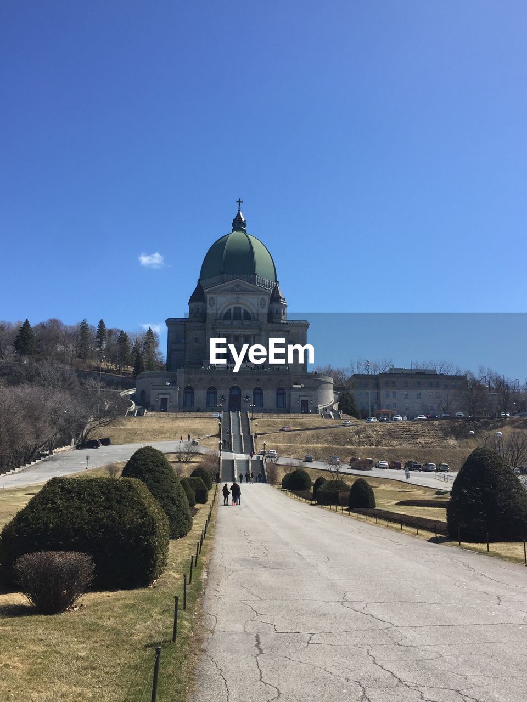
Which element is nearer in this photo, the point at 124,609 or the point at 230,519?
the point at 124,609

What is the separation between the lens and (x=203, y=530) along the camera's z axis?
1930cm

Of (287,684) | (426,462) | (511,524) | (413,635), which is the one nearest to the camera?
(287,684)

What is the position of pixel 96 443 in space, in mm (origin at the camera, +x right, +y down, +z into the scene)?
(-19922, 11090, 65625)

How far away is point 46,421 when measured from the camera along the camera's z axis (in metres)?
58.5

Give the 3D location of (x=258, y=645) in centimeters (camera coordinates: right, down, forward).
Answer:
(-7, 448, 838)

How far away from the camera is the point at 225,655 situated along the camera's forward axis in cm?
798

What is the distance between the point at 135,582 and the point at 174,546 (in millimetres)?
5474

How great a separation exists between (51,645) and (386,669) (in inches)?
185

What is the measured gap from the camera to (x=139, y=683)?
6797 mm

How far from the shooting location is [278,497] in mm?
40031

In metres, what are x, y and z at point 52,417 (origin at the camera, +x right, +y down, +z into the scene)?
(-23.99, 7.60, 62.75)

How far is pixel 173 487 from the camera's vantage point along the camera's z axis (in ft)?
58.7

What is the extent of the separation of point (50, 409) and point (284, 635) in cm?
5885

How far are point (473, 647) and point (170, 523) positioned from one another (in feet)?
36.6

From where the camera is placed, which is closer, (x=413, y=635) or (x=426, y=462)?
(x=413, y=635)

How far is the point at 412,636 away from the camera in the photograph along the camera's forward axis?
8688 mm

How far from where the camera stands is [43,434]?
2212 inches

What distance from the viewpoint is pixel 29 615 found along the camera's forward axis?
30.9 feet

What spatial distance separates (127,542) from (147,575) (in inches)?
33.1

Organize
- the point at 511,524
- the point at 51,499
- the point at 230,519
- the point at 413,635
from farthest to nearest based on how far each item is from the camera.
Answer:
the point at 230,519
the point at 511,524
the point at 51,499
the point at 413,635

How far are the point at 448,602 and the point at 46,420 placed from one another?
2157 inches

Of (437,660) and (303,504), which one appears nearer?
(437,660)
